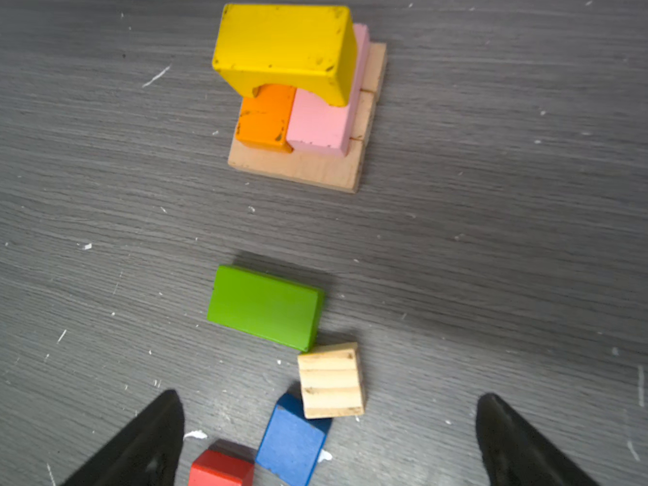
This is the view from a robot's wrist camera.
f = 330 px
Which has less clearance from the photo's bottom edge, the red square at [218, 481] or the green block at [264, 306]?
the red square
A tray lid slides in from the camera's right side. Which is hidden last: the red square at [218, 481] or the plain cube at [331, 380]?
the red square
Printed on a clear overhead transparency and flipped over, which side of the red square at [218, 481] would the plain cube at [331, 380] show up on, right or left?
left
